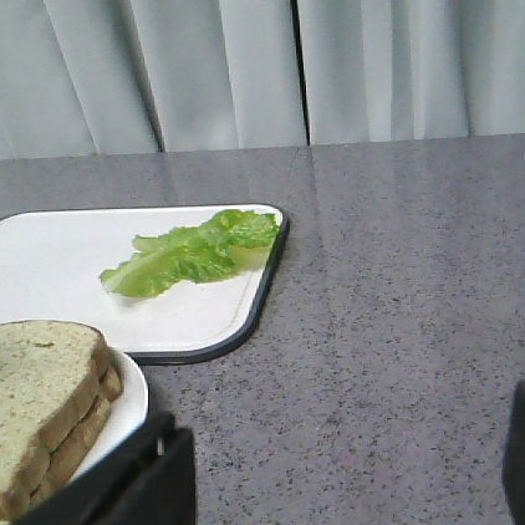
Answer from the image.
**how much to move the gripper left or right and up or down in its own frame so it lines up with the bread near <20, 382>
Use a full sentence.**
In the tool frame, pointing the fingers straight at the bread near <20, 382> calls for a shift of 18.4 cm to the left and 10.6 cm down.

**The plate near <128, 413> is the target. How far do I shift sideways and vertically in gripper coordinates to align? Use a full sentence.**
The sideways and vertical offset from the gripper's axis to the plate near <128, 413> is 12.7 cm to the left and 13.0 cm down.

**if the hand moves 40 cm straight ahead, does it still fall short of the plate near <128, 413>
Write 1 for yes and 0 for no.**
0

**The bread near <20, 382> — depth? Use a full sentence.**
Seen from the camera, the bread near <20, 382> lies at a depth of 35.4 cm.

